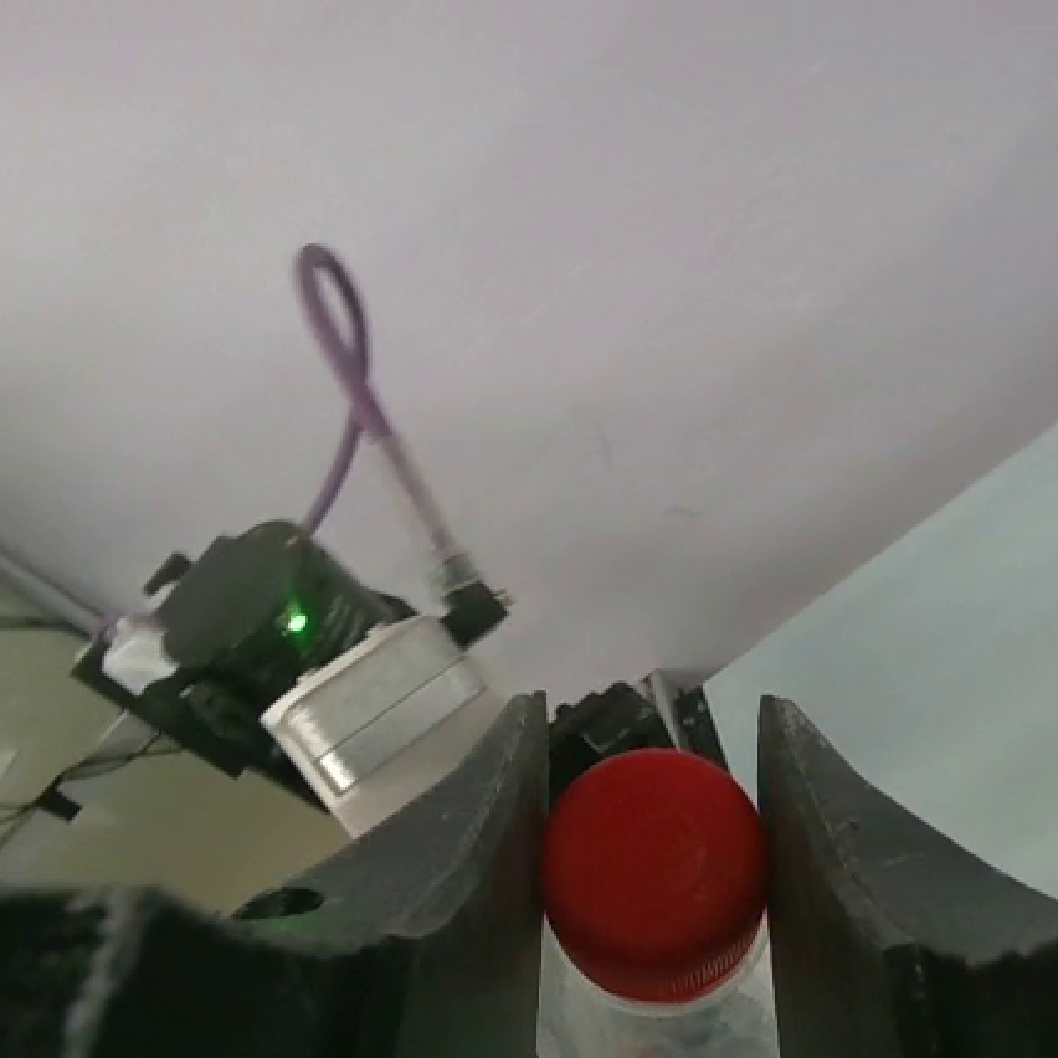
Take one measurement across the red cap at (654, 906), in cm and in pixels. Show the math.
Physical span ≈ 3.1 cm
Opposite edges: (654, 751), (654, 999)
Apparent span = 999 - 751 = 248 px
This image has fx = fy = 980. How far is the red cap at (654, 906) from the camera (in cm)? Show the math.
Depth = focal length * physical span / apparent span = 980 * 3.1 / 248 = 12.2 cm
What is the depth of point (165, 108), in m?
0.619
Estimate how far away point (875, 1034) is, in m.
0.067
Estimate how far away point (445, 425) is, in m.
0.765
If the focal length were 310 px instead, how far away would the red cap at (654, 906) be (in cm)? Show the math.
Depth = focal length * physical span / apparent span = 310 * 3.1 / 248 = 3.9 cm
